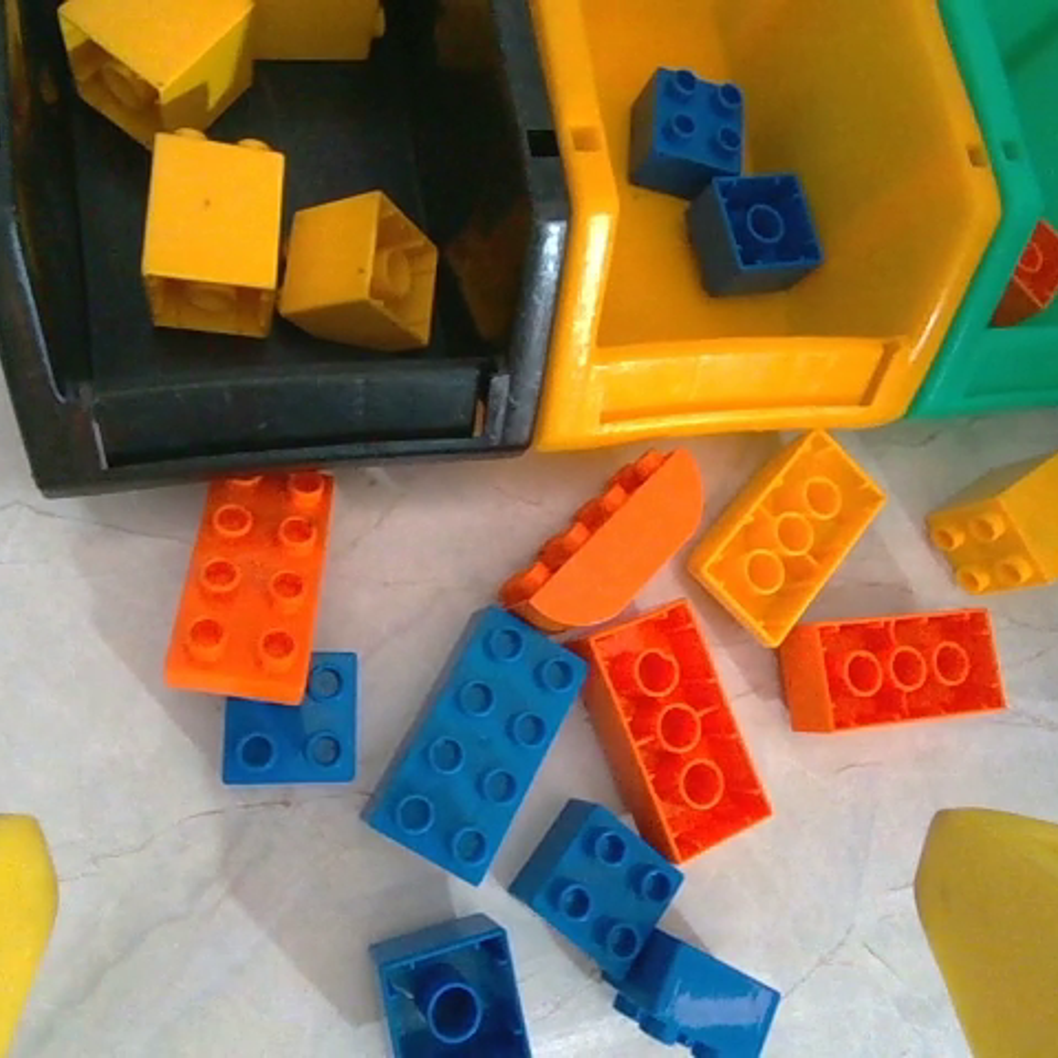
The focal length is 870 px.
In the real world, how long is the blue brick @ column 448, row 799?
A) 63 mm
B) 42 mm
A) 63 mm
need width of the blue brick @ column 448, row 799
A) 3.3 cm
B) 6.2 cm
A) 3.3 cm
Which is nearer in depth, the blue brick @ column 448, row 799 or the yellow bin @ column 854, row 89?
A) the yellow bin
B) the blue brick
B) the blue brick
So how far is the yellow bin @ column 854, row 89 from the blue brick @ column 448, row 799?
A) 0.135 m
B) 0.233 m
B) 0.233 m
